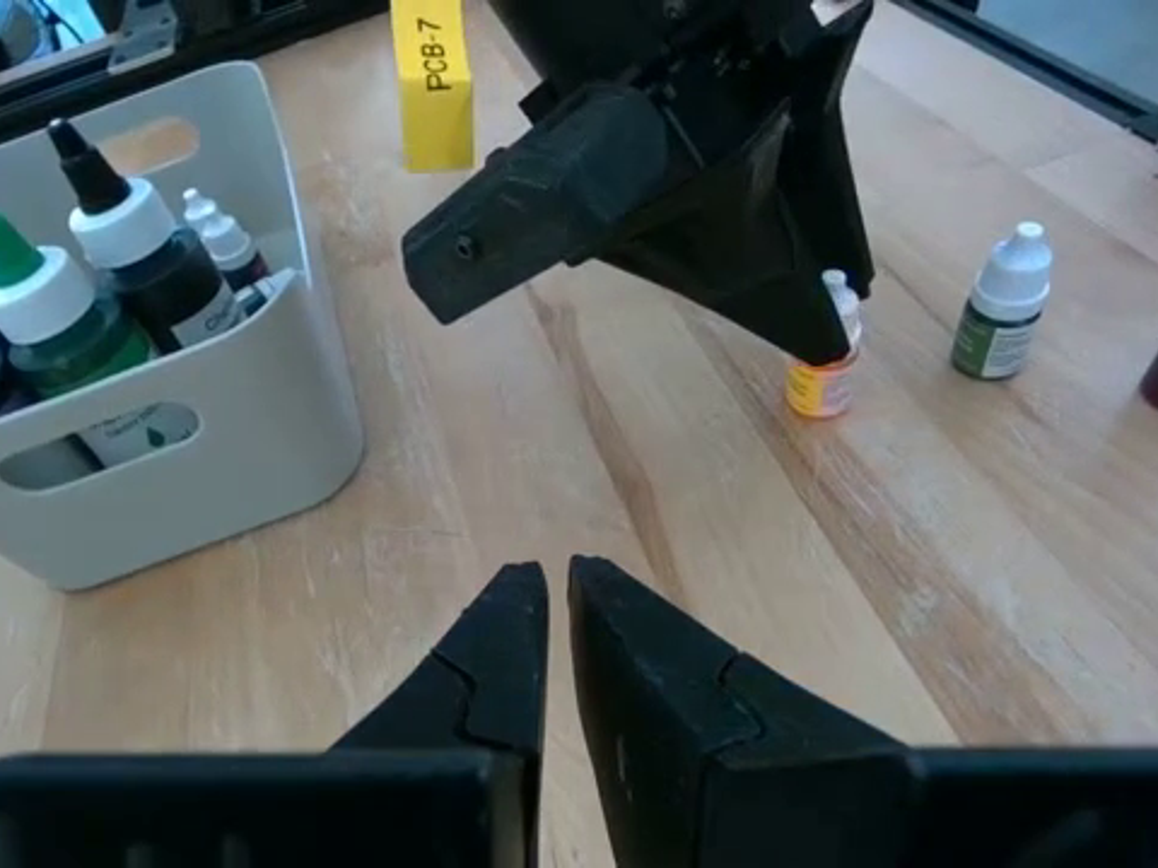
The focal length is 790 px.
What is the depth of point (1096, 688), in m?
0.178
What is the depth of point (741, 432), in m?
0.248
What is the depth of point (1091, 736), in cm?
17.2
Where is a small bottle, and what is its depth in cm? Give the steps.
Location: (1009, 297)
Opposite edges: (979, 376), (1034, 221)
Span in pixels = √((1034 - 979)² + (376 - 221)²) = 164 px
True span ≈ 4.7 cm
Distance = focal length × true span / span in pixels = 790 × 4.7 / 164 = 22.6 cm
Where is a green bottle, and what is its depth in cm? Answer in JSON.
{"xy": [75, 341], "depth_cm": 21.8}
